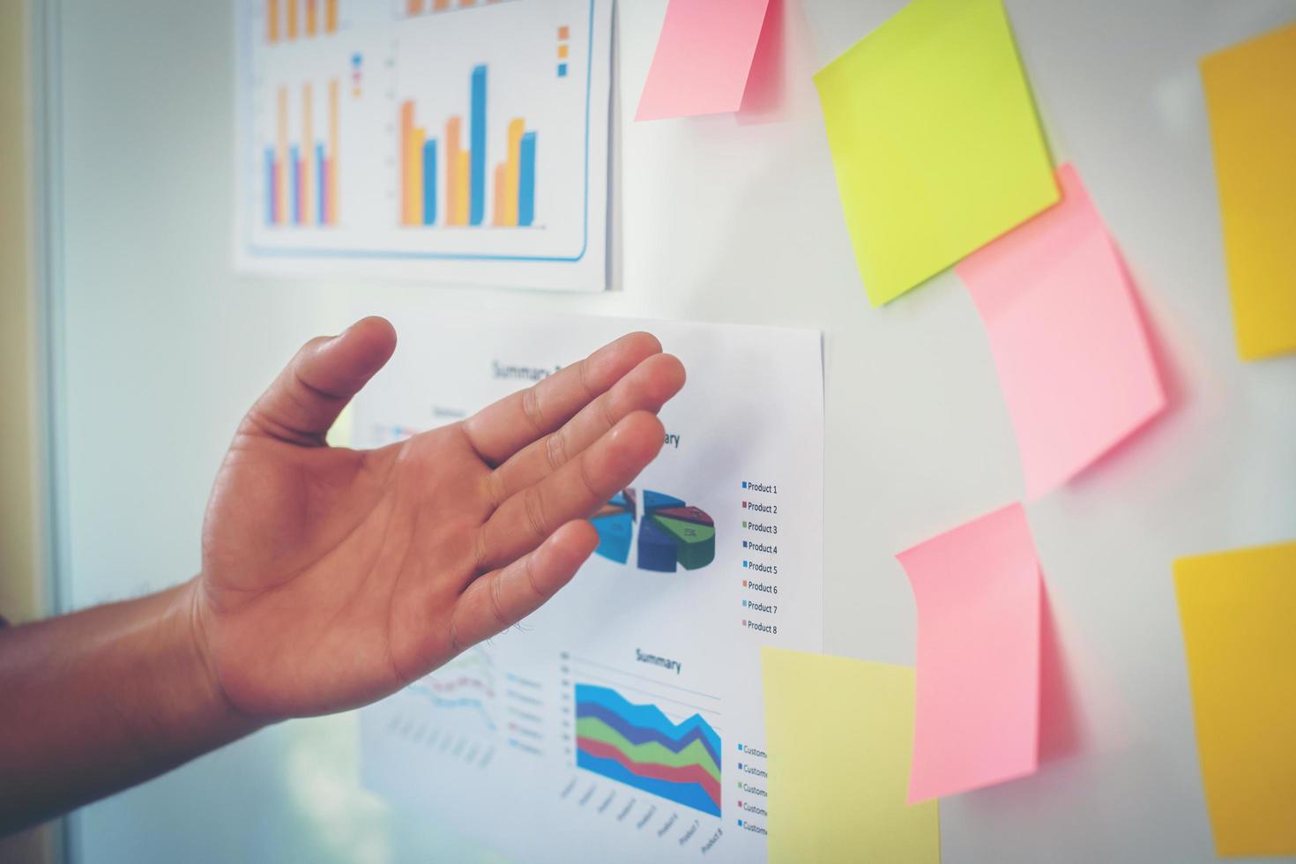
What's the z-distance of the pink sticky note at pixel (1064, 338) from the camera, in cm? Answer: About 25.0 centimeters.
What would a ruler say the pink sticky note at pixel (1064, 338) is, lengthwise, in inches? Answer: About 2.9 inches.
